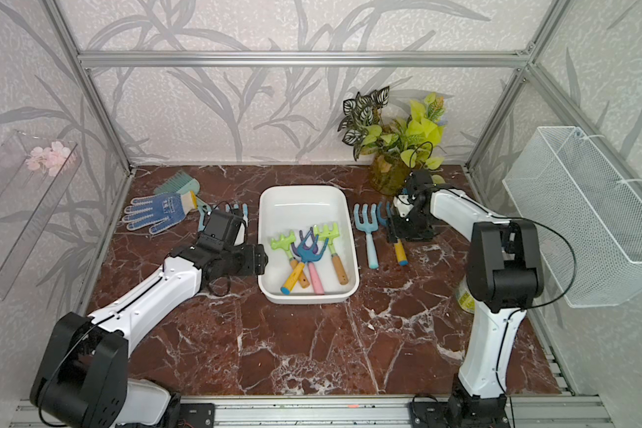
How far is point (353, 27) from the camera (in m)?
0.923
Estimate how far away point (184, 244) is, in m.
0.644
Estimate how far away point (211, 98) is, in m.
1.079
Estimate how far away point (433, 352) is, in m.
0.847
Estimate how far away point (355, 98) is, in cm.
108.3
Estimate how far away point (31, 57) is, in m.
0.819
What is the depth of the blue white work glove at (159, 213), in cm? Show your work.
Actual size ≈ 22.5 cm
Opposite edges: (122, 218), (196, 208)
Size in pixels = √((196 − 122)² + (218 − 208)²) = 75 px
Focal length ≈ 360 px
Distance = focal length × actual size ÷ size in pixels = 360 × 22.5 ÷ 75 = 108.0 cm
